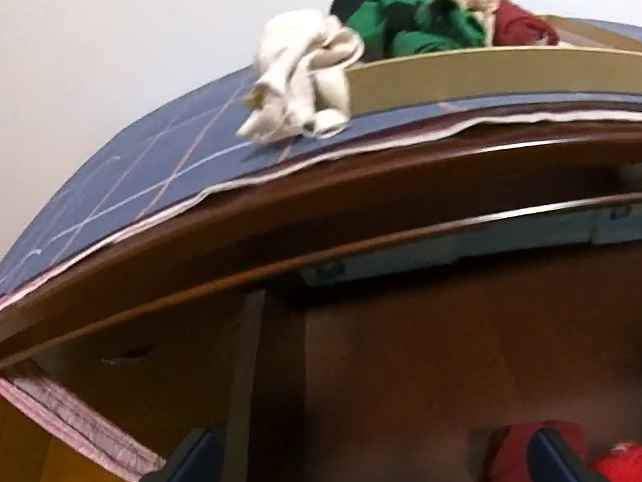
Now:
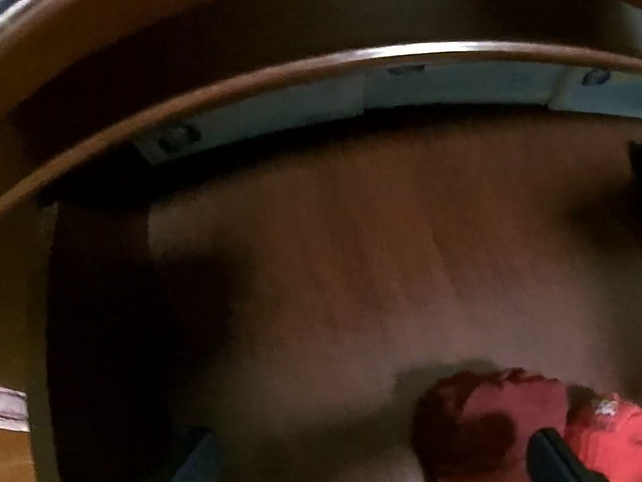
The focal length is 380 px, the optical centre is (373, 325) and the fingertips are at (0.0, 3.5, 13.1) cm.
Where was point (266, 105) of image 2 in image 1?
[390, 255]
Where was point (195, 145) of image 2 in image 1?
[341, 276]
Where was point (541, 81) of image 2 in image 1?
[580, 224]
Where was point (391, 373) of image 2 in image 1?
[466, 431]
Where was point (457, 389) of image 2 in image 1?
[505, 430]
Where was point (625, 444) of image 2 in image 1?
[638, 473]
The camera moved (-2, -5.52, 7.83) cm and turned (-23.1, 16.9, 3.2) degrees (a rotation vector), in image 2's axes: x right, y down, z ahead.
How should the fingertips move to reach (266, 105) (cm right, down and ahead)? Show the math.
In image 1: (390, 255)
Lens distortion: too large to triangulate
Depth by eye ≈ 16.9 cm
Right of the camera ≈ -5.6 cm
Down from the camera ≈ -11.6 cm
Offset = (right, down, depth) - fingertips = (-5.6, -11.6, 16.9) - (0.0, 3.5, 13.1) = (-5.6, -15.1, 3.8) cm
Between the fingers? no
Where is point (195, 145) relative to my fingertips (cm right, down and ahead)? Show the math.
In image 1: (341, 276)
Lens distortion: too large to triangulate
Depth by eye ≈ 18.0 cm
Right of the camera ≈ -10.1 cm
Down from the camera ≈ -10.2 cm
Offset = (right, down, depth) - fingertips = (-10.1, -10.2, 18.0) - (0.0, 3.5, 13.1) = (-10.1, -13.7, 4.9) cm
Between the fingers? no
